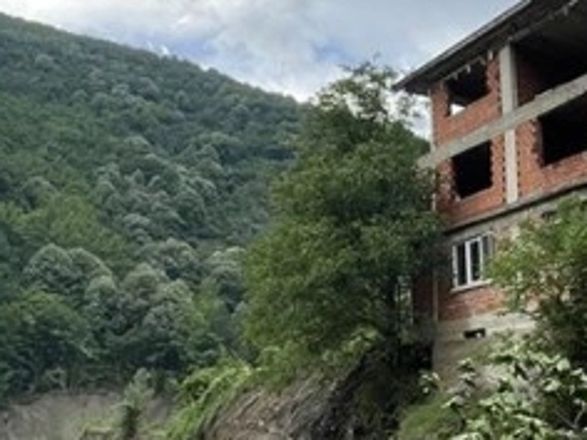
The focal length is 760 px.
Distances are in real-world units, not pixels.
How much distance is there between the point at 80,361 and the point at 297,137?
52218 mm

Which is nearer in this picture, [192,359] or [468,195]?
[468,195]

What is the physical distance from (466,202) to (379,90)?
13.6 feet

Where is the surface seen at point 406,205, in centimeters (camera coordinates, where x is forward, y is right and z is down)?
(2039, 319, -43)

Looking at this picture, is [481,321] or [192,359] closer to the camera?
[481,321]

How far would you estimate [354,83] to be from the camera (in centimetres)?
2160

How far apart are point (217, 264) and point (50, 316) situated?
18.6 m

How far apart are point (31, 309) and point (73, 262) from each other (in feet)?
28.8

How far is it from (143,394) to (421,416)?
133 feet

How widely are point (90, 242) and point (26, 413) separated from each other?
22.2 meters

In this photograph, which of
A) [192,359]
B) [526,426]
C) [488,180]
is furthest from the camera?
[192,359]

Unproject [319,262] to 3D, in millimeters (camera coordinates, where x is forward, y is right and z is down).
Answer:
(18851, 791, 991)

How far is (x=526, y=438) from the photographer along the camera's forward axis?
834cm

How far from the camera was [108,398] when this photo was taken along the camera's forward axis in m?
68.5

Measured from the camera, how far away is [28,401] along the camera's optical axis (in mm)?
66038

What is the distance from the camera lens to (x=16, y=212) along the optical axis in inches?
3272

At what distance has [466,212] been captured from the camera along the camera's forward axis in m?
20.2

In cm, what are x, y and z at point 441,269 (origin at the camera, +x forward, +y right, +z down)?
(2060, 418, 133)

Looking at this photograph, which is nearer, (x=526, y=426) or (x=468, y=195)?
(x=526, y=426)

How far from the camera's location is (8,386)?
212 ft

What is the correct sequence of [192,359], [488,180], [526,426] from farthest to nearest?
[192,359]
[488,180]
[526,426]

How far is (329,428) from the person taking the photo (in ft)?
70.3

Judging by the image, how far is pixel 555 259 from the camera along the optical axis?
41.1 ft
